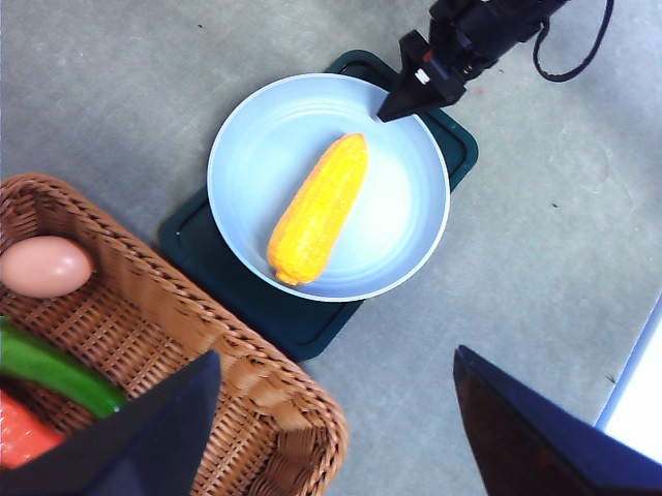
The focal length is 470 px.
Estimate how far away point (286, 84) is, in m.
0.425
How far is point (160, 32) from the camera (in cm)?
44.2
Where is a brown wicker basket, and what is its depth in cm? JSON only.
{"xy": [139, 320], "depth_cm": 35.9}
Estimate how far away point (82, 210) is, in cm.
32.7
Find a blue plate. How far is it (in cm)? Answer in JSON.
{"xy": [274, 136], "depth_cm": 42.3}
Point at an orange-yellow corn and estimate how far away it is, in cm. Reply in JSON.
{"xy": [308, 227], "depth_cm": 36.4}
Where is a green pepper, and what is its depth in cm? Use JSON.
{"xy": [28, 359], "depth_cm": 31.0}
